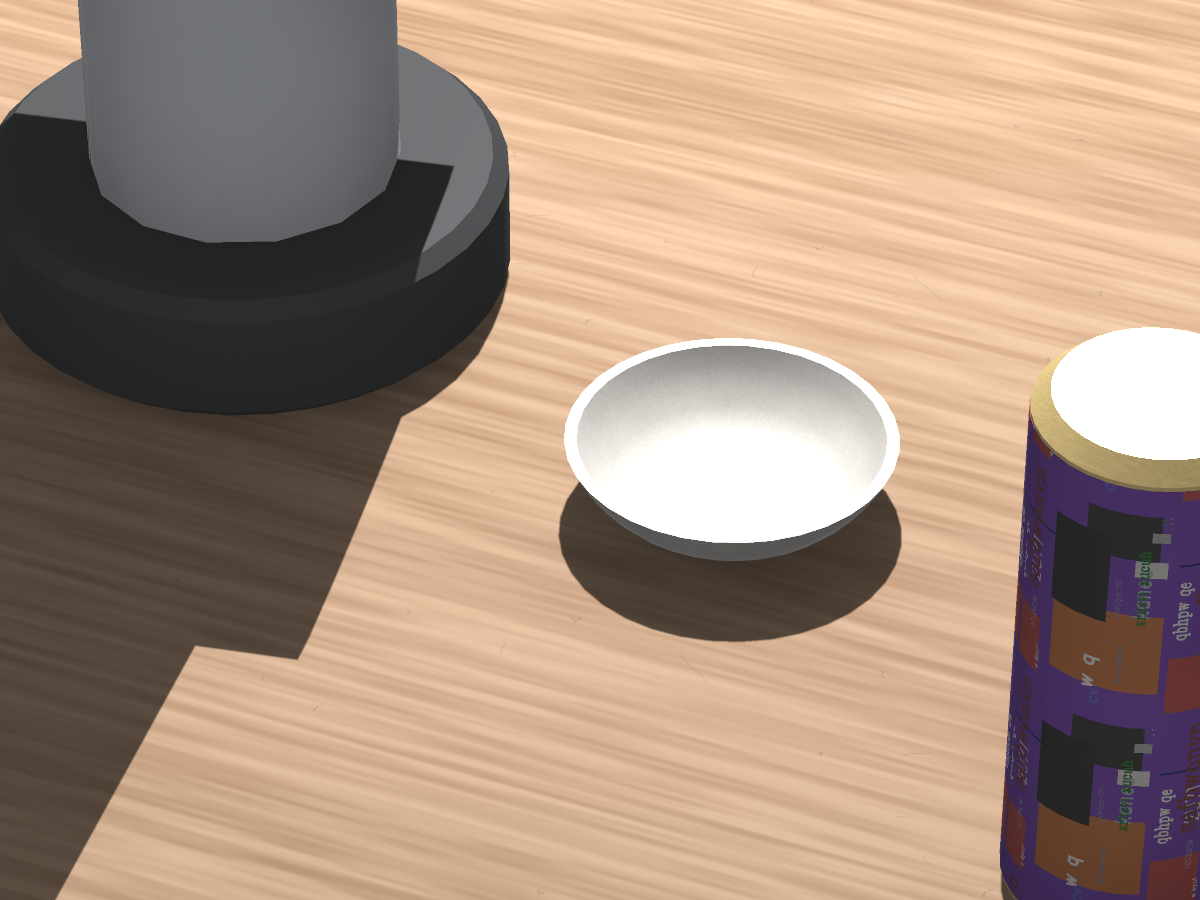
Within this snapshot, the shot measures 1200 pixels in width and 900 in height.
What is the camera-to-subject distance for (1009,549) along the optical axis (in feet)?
4.014

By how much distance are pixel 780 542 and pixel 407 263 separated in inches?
4.99

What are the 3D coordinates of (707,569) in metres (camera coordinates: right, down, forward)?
(0.025, 0.028, 1.217)

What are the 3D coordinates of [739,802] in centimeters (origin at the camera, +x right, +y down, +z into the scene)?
(3.1, 7.9, 115.2)

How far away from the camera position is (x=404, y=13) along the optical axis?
140.8cm

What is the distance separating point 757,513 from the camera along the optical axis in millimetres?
1228

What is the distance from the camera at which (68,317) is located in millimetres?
1259

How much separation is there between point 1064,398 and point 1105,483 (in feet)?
0.076

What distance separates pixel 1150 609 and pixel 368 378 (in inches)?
10.86

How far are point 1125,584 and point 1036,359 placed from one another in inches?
9.46

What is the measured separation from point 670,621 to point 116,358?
158mm

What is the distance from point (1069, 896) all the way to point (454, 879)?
0.136m

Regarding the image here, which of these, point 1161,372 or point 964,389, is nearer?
point 1161,372

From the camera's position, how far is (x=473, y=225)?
1272 millimetres

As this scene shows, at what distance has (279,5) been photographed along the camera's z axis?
1222mm

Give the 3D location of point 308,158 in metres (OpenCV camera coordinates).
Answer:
(-0.071, -0.071, 1.253)

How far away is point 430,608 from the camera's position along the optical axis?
1.206 metres

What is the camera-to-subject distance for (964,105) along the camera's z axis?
137.3 cm

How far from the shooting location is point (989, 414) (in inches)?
49.82

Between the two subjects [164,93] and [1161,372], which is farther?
[164,93]
